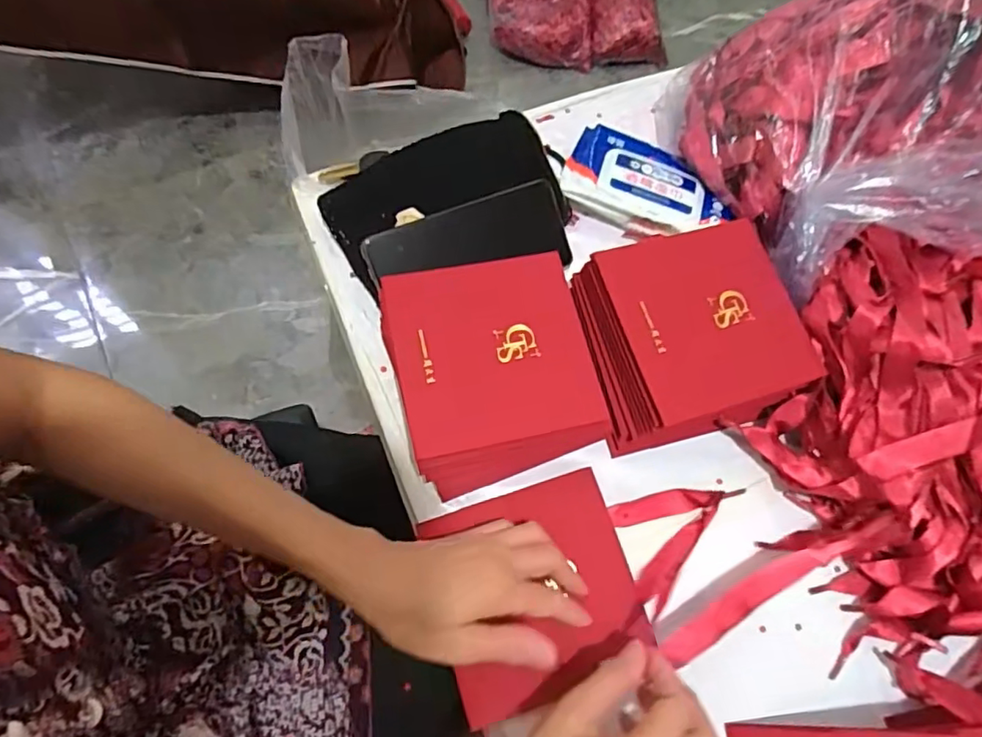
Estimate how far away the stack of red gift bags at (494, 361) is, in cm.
44.4
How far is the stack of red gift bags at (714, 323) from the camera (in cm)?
45.8
